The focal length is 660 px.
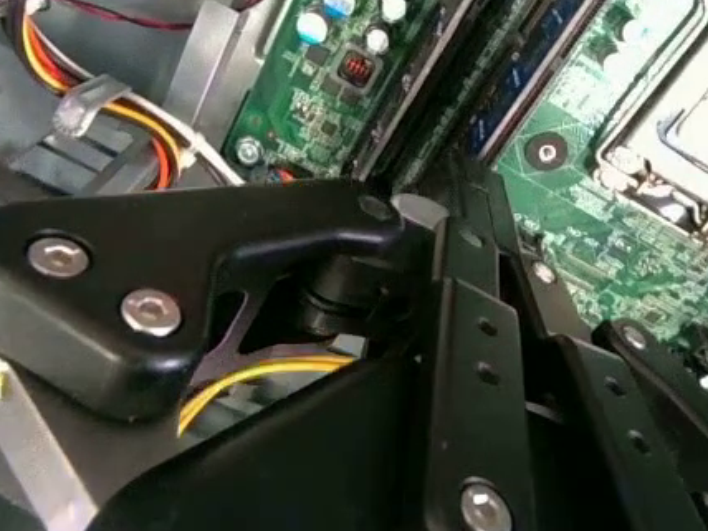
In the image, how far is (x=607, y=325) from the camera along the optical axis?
0.122 m

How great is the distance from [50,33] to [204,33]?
0.157ft

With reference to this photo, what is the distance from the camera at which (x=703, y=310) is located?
7.99 inches

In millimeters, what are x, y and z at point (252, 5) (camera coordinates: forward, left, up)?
(178, 27, 71)

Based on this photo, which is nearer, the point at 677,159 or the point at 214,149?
the point at 677,159

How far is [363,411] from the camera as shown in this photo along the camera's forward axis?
0.266ft

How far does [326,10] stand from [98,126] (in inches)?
2.93

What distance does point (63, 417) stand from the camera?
74mm

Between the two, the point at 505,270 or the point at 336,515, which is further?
the point at 505,270

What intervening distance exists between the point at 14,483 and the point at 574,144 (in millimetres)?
151

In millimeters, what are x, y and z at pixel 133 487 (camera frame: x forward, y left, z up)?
(63, 20, -20)

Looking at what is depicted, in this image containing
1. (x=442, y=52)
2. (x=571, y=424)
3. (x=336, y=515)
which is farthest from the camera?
(x=442, y=52)

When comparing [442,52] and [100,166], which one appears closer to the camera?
[442,52]

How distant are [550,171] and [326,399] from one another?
12.6 cm

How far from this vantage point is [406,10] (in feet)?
0.507

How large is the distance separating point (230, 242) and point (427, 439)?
40 mm

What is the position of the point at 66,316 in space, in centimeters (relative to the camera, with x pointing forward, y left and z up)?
(7.2, 3.0, -0.5)

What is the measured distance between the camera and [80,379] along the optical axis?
2.90 inches

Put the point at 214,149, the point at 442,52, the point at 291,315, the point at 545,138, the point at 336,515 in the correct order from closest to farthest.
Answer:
the point at 336,515 < the point at 291,315 < the point at 442,52 < the point at 545,138 < the point at 214,149

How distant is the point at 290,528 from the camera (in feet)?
0.210

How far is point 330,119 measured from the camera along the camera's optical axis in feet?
0.604

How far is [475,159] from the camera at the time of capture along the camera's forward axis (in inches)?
6.45
